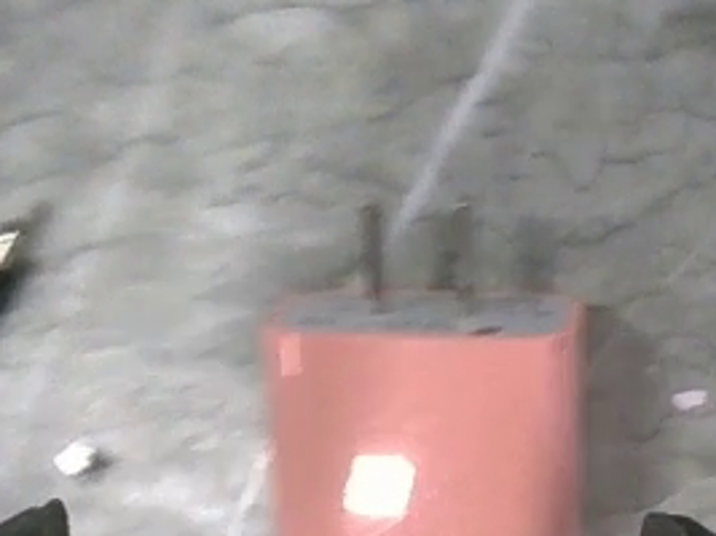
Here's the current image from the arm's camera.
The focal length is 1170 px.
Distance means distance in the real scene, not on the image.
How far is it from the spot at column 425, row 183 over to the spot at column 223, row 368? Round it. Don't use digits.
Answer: Four centimetres.
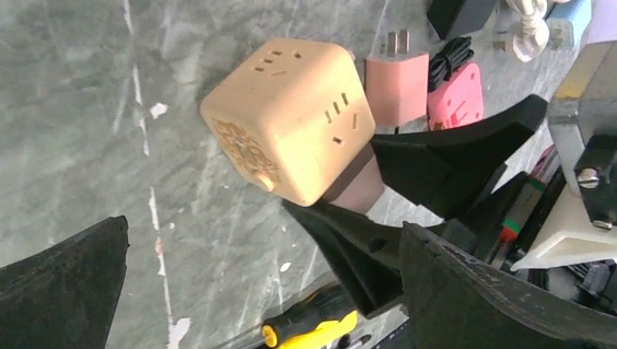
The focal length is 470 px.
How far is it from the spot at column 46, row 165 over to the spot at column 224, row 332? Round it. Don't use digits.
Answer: Fifteen centimetres.
